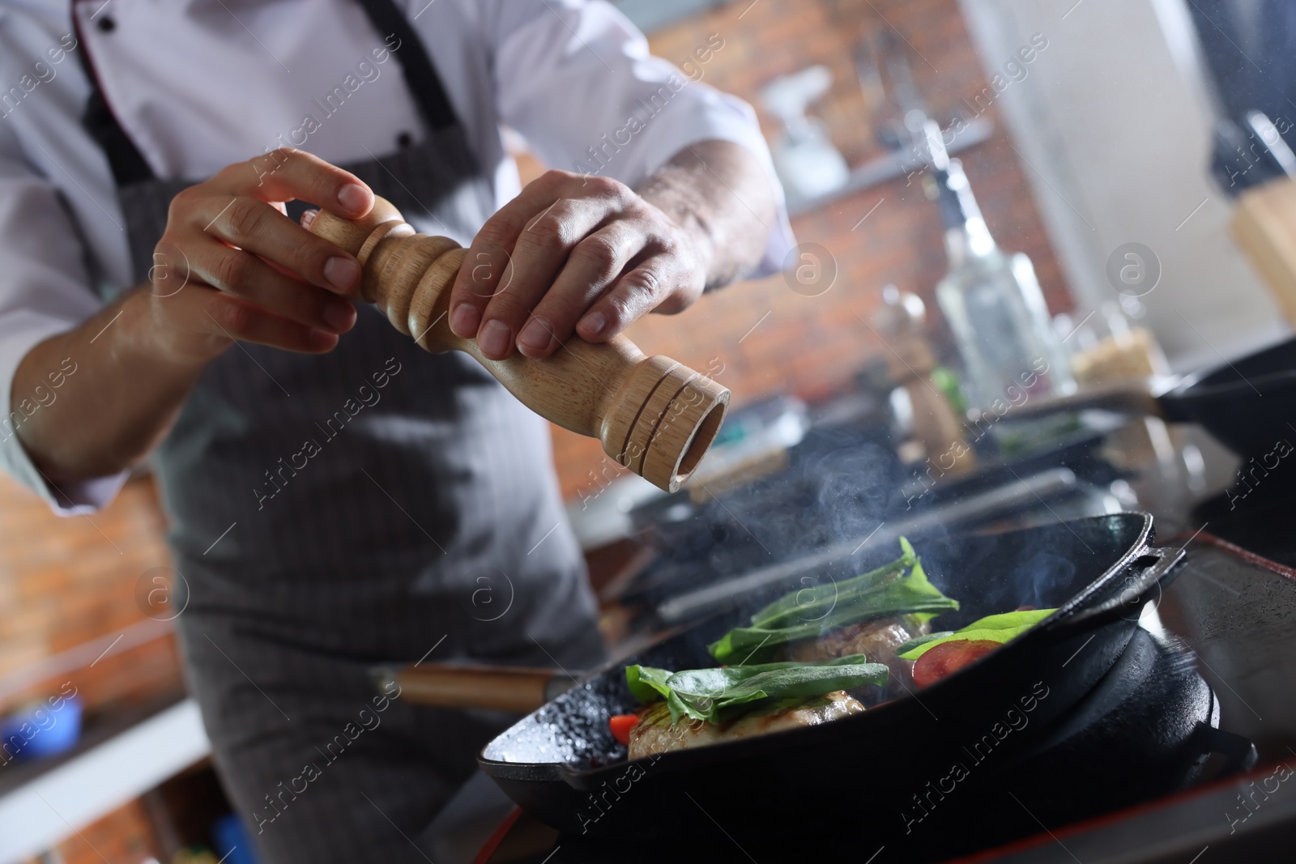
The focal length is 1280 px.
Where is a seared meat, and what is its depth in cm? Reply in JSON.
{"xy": [742, 727], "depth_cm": 56.0}
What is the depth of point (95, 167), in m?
1.03
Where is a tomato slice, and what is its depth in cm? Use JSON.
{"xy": [950, 658], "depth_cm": 58.6}
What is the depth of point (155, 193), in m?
0.99
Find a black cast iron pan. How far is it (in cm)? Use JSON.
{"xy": [867, 741], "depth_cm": 49.3}
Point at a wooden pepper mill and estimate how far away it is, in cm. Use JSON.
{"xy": [554, 385], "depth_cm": 56.5}
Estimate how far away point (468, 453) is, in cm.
106.8
